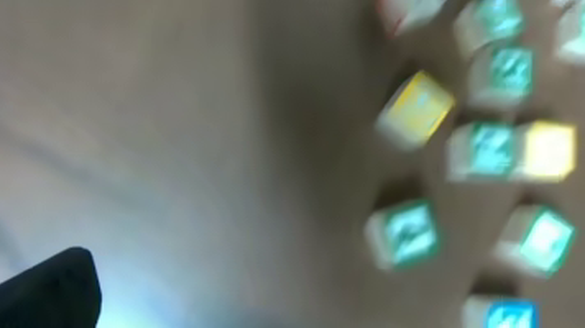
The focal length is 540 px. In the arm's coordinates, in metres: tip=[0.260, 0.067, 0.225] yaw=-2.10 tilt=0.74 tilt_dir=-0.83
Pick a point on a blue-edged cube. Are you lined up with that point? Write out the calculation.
Blue-edged cube: pixel (500, 320)
Where the gripper would land if lowered straight down: (246, 239)
Error right in the image ~ 0.147 m
Error up in the image ~ -0.045 m
Image right, in the arm's axes = (cos(yaw), sin(yaw)) = (cos(-2.10), sin(-2.10)) = (-0.505, -0.863)
Image up, in the arm's axes = (-sin(yaw), cos(yaw)) = (0.863, -0.505)
Move = error right * image right + error up * image up = 0.147 * (-0.505, -0.863) + (-0.045) * (0.863, -0.505) = (-0.113, -0.104) m
Target = tip + move = (0.260, 0.067) + (-0.113, -0.104) = (0.147, -0.037) m
Length of the move = sqrt((-0.113)**2 + (-0.104)**2) = 0.154 m
Lined up (within 0.02 m)? 0.154 >= 0.02, so no
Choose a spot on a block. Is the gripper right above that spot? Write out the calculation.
Block: pixel (416, 110)
Where the gripper would land if lowered straight down: (246, 239)
Error right in the image ~ 0.097 m
Error up in the image ~ 0.078 m
Image right, in the arm's axes = (cos(yaw), sin(yaw)) = (cos(-2.10), sin(-2.10)) = (-0.505, -0.863)
Image up, in the arm's axes = (-sin(yaw), cos(yaw)) = (0.863, -0.505)
Move = error right * image right + error up * image up = 0.097 * (-0.505, -0.863) + 0.078 * (0.863, -0.505) = (0.018, -0.123) m
Target = tip + move = (0.260, 0.067) + (0.018, -0.123) = (0.278, -0.056) m
Length of the move = sqrt(0.018**2 + (-0.123)**2) = 0.124 m
Lined up (within 0.02 m)? 0.124 >= 0.02, so no
